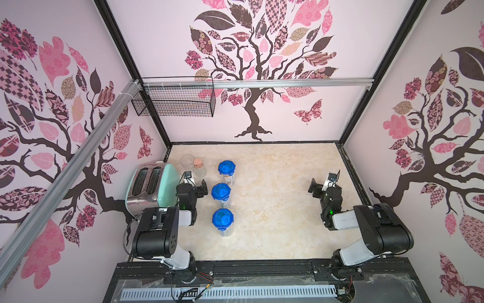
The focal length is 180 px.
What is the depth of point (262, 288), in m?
0.720
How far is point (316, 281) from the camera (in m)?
0.734
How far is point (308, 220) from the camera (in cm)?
90.4
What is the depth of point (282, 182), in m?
1.044
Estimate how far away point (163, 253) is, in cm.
45.4
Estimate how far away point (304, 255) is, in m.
0.808
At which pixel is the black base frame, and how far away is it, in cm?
(308, 272), 76.4 cm
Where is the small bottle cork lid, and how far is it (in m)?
(198, 163), 0.991 m
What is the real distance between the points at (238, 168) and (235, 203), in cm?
23.8
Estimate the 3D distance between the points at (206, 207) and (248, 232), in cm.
24.7
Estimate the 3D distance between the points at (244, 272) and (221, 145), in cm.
75.6
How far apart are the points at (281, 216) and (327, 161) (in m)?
0.481
